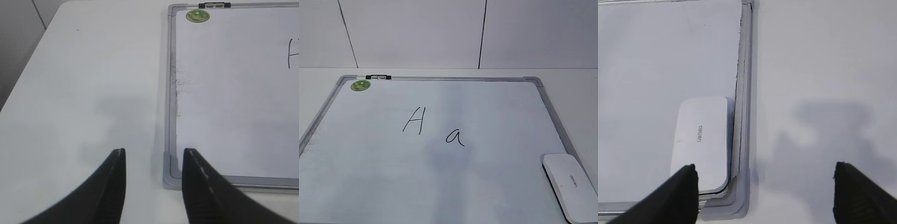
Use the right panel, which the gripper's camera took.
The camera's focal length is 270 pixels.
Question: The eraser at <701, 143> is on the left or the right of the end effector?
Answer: Left.

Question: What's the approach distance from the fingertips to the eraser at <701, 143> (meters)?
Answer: 0.186 meters.

